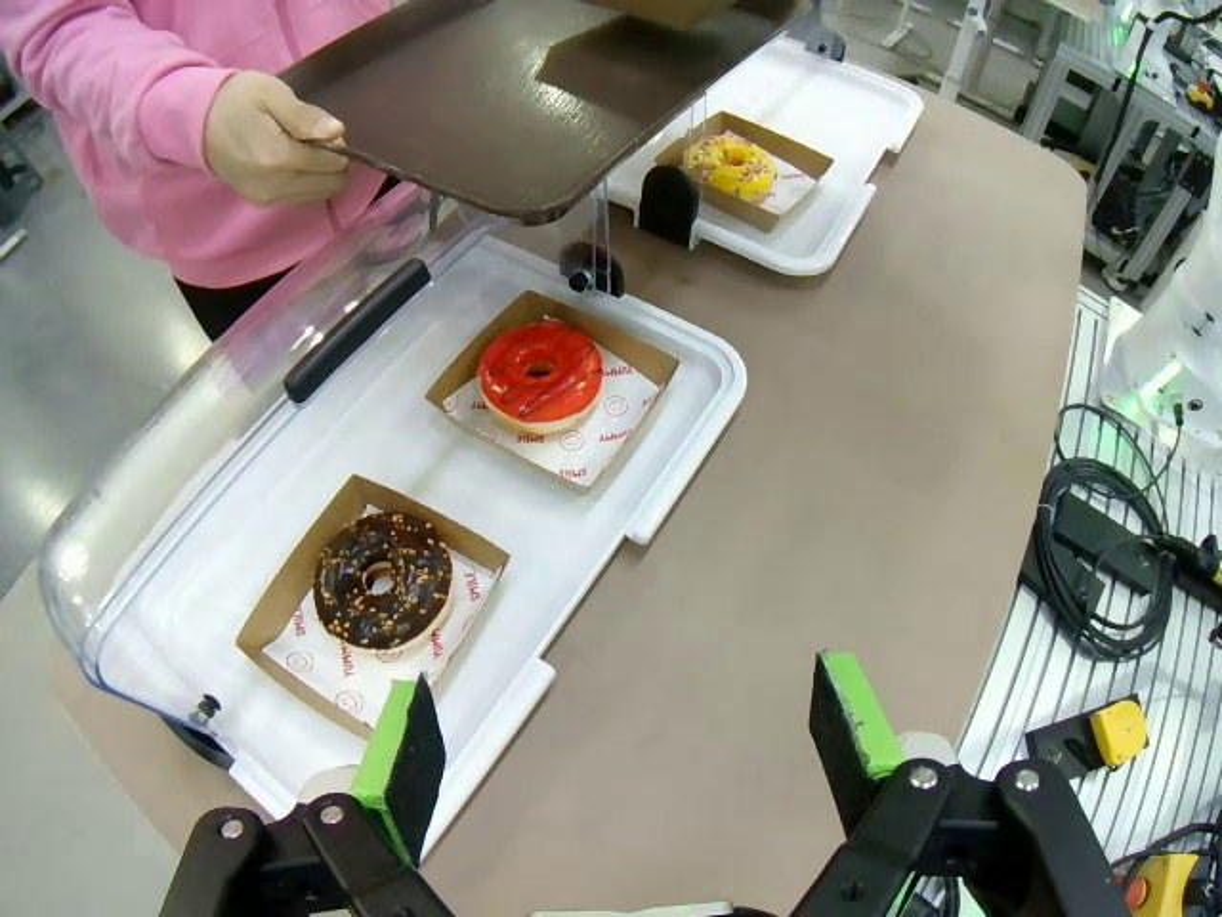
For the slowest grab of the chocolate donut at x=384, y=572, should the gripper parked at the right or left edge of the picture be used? Right
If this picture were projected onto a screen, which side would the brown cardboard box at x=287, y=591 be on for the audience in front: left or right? Left
